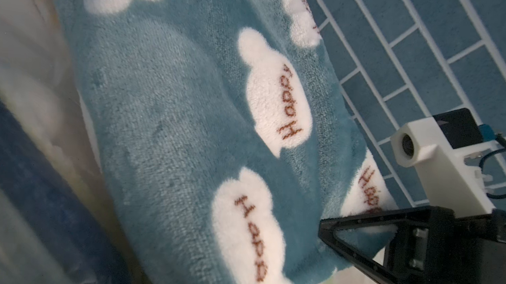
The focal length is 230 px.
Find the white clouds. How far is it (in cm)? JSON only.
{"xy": [257, 77], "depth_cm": 15.5}
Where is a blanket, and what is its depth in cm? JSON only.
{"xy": [166, 158], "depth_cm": 9.3}
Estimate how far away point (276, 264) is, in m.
0.108
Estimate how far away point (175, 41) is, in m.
0.118
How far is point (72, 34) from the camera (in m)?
0.112
